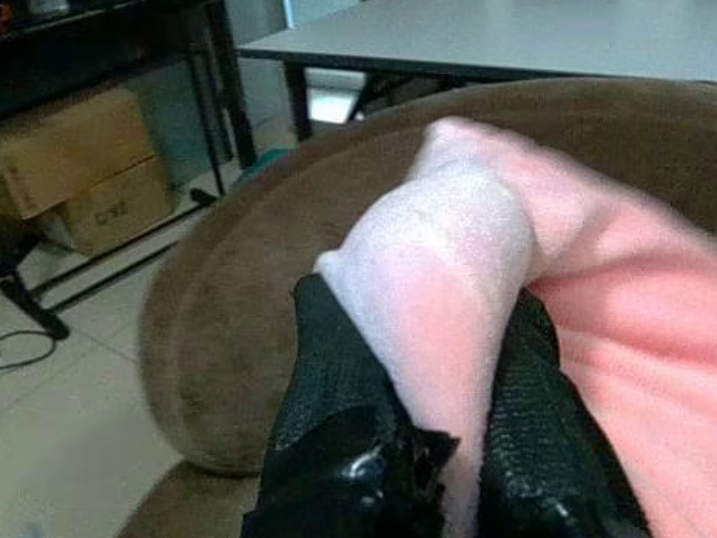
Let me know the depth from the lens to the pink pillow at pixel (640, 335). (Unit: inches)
4 in
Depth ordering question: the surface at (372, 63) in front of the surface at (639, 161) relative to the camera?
no
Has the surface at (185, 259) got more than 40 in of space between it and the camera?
no
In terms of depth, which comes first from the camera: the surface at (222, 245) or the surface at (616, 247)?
the surface at (616, 247)
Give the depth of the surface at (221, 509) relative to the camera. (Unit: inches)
26 in
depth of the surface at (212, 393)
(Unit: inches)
25 in
